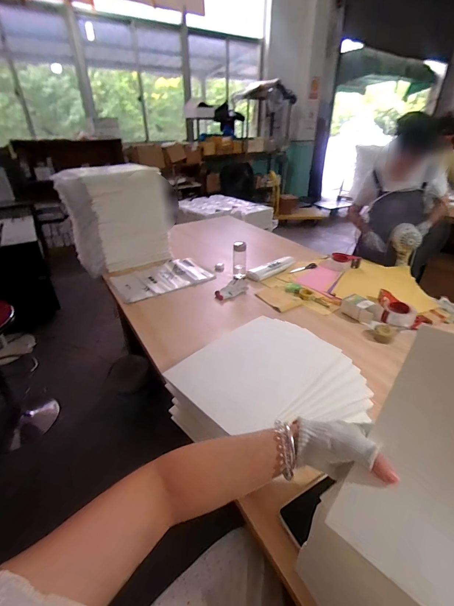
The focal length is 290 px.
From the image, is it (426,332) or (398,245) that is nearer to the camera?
(426,332)

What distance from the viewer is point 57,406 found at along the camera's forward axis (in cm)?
183.3

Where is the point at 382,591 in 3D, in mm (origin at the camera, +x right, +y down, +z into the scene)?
(243, 451, 451)

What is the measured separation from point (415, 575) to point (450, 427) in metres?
0.153

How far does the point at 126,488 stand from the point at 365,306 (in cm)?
105.1

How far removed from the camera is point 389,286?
4.336 ft

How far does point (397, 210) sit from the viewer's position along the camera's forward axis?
1706 millimetres

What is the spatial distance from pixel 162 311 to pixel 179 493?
3.004ft

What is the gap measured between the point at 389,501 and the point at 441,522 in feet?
0.169

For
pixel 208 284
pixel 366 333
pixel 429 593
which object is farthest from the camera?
pixel 208 284

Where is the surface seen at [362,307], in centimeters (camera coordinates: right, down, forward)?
(52.5, 1.9, 111.7)

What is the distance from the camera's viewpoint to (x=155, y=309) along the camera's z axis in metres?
1.204

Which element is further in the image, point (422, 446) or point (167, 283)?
point (167, 283)

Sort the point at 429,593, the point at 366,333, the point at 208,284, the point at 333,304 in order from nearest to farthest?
the point at 429,593 → the point at 366,333 → the point at 333,304 → the point at 208,284

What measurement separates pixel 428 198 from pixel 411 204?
92mm

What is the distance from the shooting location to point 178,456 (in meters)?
0.358

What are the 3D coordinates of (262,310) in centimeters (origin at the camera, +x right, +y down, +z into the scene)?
(15.2, 3.1, 124.6)

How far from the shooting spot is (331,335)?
1.151 metres

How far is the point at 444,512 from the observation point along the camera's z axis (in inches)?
12.22

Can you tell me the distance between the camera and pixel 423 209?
169.8 cm

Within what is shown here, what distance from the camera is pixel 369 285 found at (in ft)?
4.324

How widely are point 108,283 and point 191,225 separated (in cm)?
68.1

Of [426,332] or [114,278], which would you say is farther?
[114,278]
